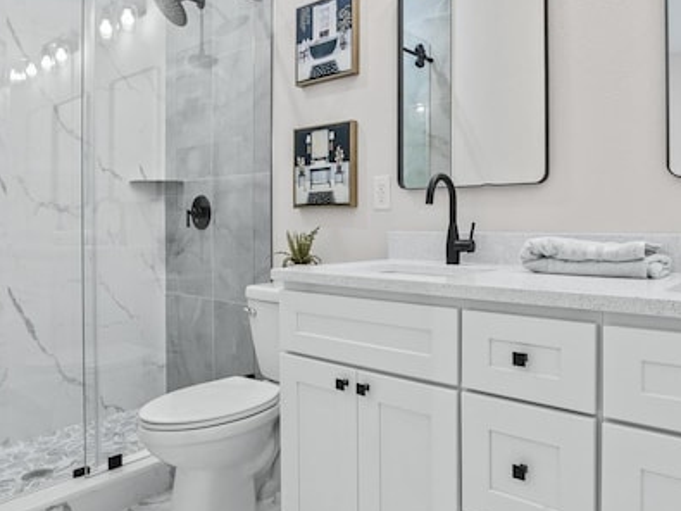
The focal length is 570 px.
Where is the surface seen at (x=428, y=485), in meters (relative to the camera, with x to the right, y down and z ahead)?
(0.20, 0.51, 1.25)

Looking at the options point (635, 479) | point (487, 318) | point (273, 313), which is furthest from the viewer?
point (273, 313)

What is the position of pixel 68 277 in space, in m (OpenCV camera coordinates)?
(-1.01, 0.08, 2.25)

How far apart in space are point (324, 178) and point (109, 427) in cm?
125

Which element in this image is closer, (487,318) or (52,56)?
(487,318)

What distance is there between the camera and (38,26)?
2236mm

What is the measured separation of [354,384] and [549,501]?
517mm

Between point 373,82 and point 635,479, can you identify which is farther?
point 373,82

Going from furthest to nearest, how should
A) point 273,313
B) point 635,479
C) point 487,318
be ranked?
point 273,313 > point 487,318 > point 635,479

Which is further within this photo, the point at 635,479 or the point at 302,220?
the point at 302,220

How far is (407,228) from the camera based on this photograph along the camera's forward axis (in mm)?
1905

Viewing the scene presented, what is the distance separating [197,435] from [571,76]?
1.45 meters

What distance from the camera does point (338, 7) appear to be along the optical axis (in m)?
2.05

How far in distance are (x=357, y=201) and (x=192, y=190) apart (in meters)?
0.83

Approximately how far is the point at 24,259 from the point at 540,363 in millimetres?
1980

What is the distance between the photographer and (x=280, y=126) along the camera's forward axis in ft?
7.63

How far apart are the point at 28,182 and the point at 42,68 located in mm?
426

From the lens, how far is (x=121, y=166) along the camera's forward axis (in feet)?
7.78

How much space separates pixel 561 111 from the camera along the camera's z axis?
1.51 metres

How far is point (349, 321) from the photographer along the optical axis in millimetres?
1405

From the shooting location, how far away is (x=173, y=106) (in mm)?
2535

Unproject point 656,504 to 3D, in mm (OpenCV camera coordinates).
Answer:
(535, 422, 920)

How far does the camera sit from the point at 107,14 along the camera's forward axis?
7.41 feet
